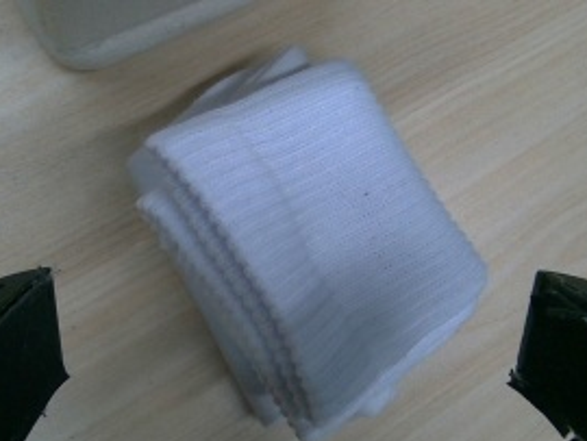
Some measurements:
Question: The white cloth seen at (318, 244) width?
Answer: About 6.9 cm across.

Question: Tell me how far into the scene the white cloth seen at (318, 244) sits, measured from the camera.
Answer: Roughly 10.7 cm from the viewpoint.

